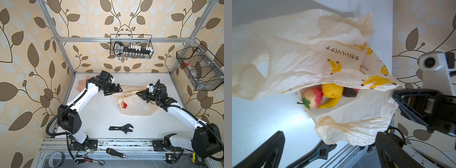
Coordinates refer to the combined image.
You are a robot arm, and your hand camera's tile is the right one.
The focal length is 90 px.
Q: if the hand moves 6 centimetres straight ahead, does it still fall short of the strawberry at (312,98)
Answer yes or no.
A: Yes.
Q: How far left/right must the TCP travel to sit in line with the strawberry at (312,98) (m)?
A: Left: 0.048 metres.
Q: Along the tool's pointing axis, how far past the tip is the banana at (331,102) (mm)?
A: ~193 millimetres.
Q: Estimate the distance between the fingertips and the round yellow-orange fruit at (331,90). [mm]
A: ~181 millimetres.
